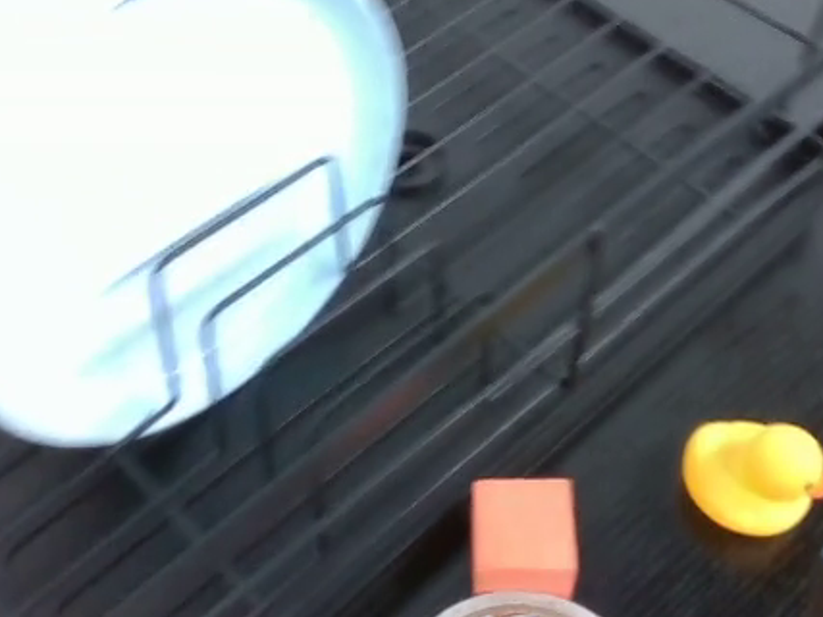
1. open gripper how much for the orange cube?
39mm.
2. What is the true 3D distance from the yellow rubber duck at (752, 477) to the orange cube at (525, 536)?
94mm.
